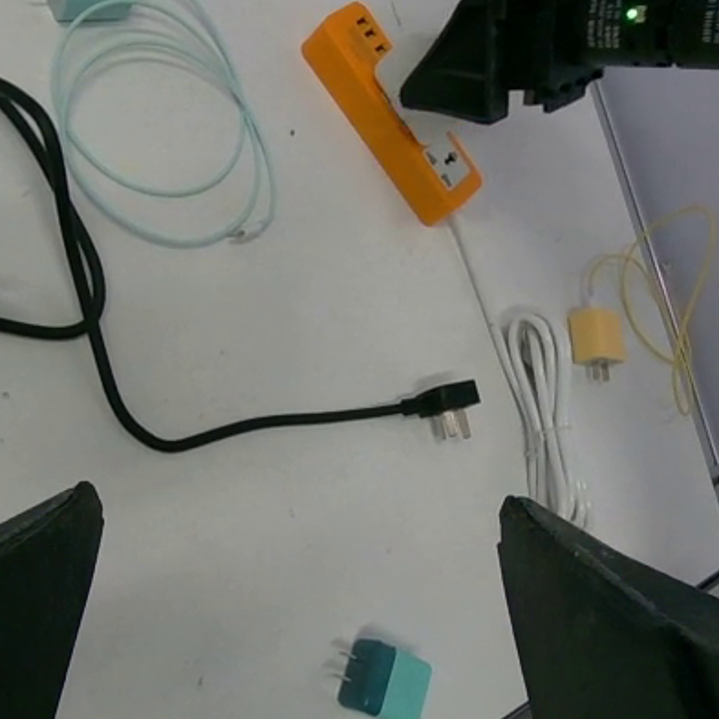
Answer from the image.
If y coordinates were measured upward from the bottom edge of the photo, which of the orange power strip or the teal adapter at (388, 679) would have the smaller y? the teal adapter
To move the yellow plug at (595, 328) to the centre of the picture, should it be slid right or left? left
Claim one: the orange power strip sits left of the yellow plug. Claim two: the orange power strip sits right of the yellow plug. Which claim is true, the second claim or the first claim? the first claim
